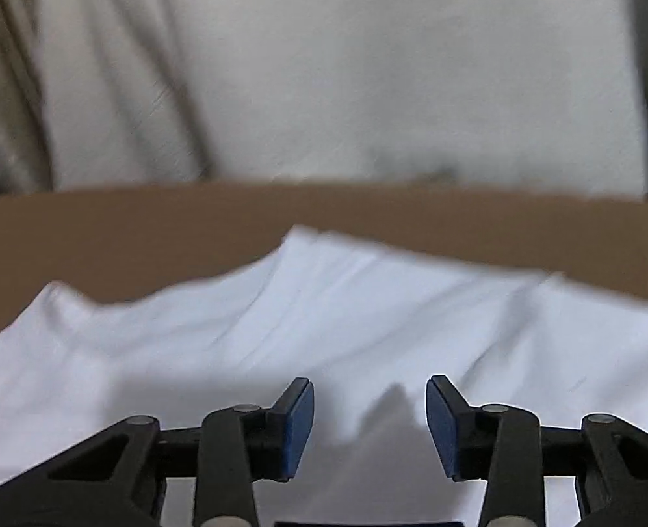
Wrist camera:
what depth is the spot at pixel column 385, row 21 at 16.5 in.
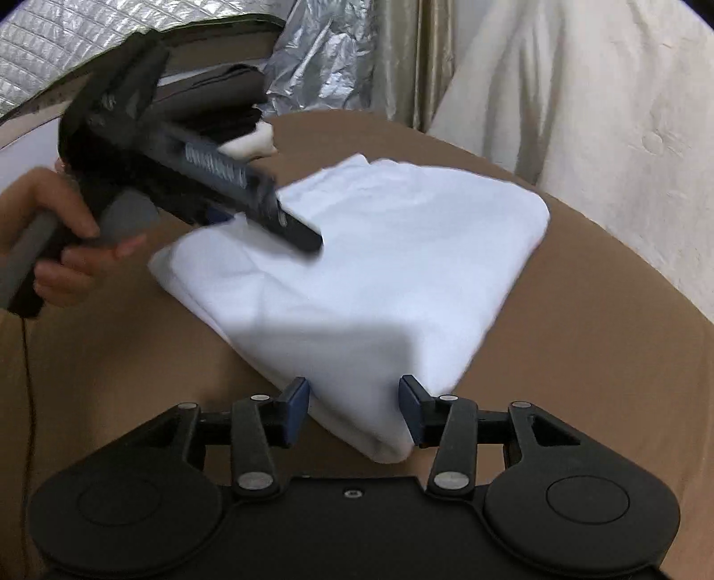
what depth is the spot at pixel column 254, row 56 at 35.5 in.
